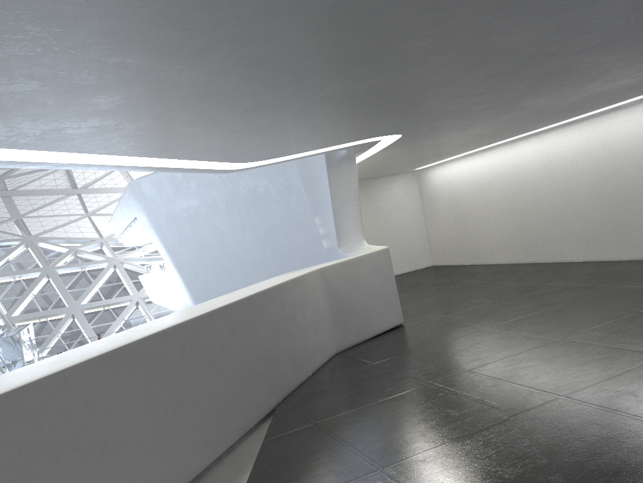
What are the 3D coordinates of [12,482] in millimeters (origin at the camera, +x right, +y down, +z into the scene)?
(-2335, 1818, 4204)

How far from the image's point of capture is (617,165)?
46.4 ft

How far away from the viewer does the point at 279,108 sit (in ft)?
20.7

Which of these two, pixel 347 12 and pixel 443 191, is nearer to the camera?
pixel 347 12

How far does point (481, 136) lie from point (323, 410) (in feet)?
30.4

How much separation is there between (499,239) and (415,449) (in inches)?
553

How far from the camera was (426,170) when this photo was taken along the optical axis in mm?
21608

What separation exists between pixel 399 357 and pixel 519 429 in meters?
3.82

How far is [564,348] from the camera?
8055 millimetres

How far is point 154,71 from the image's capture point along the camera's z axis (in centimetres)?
420

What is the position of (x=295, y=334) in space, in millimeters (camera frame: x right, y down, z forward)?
(-428, 1530, 9136)

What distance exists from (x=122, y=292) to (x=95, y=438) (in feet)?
147

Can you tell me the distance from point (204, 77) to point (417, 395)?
487 centimetres

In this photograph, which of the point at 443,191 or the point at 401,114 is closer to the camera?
the point at 401,114

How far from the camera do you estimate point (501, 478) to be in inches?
188

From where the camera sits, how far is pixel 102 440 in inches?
200

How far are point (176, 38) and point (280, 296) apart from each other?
565 cm

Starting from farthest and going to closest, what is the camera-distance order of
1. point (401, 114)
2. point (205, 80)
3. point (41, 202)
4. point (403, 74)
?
point (41, 202) → point (401, 114) → point (403, 74) → point (205, 80)

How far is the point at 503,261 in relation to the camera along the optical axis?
18.6 metres

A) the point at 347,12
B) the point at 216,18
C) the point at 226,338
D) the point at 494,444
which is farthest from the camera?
the point at 226,338

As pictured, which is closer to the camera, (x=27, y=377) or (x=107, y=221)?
(x=27, y=377)

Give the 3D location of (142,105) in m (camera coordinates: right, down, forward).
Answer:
(-1.60, -1.21, 4.98)

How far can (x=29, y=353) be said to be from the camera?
121ft
